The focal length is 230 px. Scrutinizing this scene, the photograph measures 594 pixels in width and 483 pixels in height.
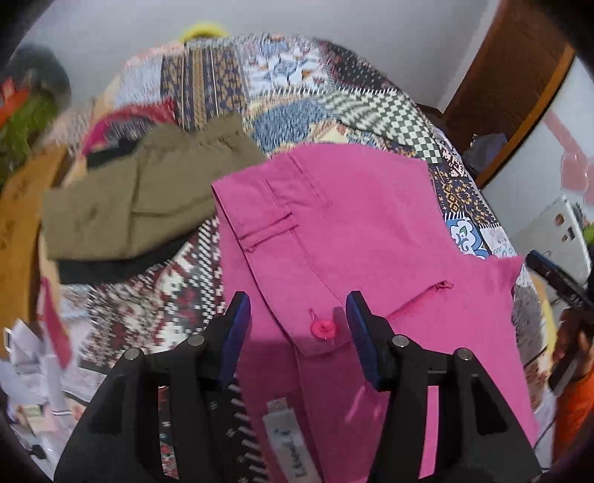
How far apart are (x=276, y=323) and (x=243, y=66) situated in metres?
0.54

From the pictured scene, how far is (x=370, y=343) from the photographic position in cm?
8.0

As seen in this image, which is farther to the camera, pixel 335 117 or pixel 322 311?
pixel 335 117

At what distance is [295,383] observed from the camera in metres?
0.11

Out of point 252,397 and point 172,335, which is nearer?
point 252,397

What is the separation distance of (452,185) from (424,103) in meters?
1.97

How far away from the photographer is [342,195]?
199 mm

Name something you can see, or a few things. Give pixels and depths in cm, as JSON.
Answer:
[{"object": "patchwork quilt", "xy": [289, 111], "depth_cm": 30.9}, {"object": "dark garment", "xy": [111, 269], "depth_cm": 19.9}]

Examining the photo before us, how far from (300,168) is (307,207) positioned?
0.04 metres

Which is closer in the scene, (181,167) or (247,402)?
(247,402)

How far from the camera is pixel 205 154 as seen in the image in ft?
0.86

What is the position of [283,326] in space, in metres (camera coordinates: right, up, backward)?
(-0.009, -0.052, -0.131)

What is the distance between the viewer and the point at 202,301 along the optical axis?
0.557 ft

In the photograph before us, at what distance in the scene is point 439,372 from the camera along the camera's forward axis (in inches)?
2.45

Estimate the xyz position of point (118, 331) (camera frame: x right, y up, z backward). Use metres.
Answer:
(-0.204, -0.105, -0.185)

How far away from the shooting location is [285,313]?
0.450 ft

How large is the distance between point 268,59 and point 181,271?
1.746 feet

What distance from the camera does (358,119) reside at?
11.38 inches
